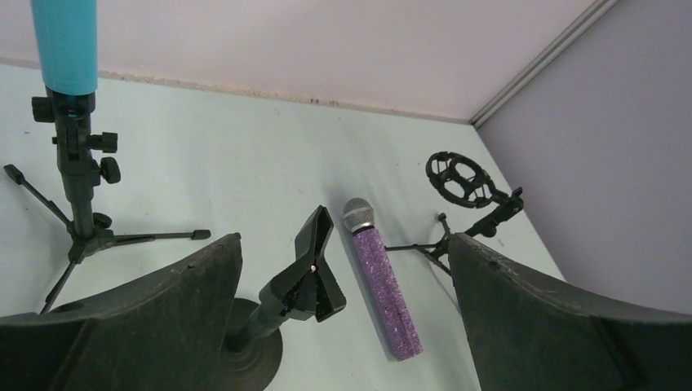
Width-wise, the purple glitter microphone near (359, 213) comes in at 3.9 centimetres.
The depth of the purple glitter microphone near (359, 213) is 52.9 centimetres.
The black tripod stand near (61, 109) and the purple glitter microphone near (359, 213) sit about 36.9 centimetres from each other.
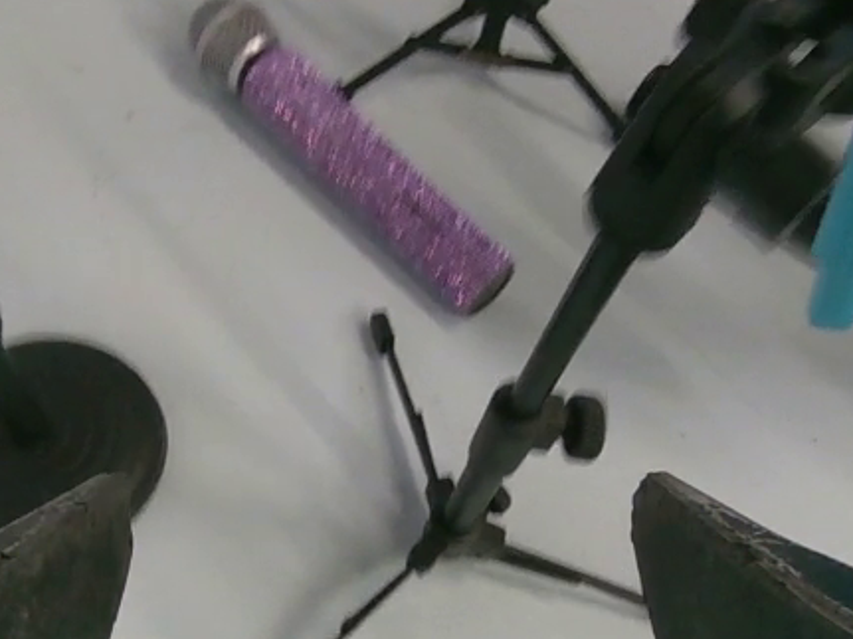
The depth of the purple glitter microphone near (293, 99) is 46.3 centimetres.
